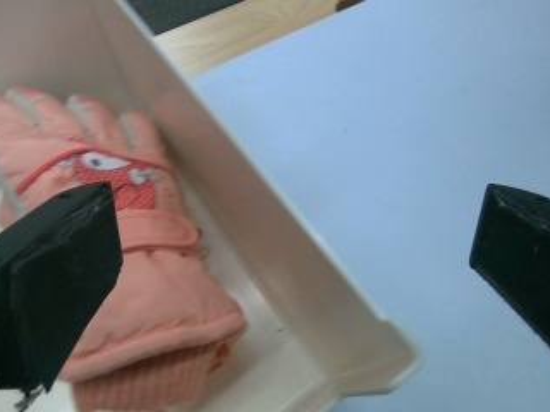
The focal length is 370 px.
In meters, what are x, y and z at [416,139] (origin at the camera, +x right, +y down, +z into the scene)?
(0.125, -0.058, 0.330)

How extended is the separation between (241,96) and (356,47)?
0.447 feet

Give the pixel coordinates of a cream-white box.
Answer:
[268,249]

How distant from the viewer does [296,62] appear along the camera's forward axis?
0.369 meters

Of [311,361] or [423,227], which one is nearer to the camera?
[311,361]

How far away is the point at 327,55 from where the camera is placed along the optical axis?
37.5 cm

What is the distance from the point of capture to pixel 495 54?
15.17 inches

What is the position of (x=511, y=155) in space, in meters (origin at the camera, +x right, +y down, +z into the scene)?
(0.206, -0.044, 0.325)

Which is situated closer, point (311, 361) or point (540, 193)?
point (311, 361)

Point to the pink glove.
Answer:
[157, 290]

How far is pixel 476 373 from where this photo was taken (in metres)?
0.243

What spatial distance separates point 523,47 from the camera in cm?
39.2

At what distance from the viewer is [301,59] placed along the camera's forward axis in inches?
14.60

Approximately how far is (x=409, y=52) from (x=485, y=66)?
0.077m

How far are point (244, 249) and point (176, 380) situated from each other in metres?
0.097

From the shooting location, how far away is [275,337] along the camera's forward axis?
0.246 meters

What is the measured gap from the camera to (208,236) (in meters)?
0.277

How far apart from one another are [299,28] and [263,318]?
1.075ft

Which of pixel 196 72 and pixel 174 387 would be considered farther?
pixel 196 72
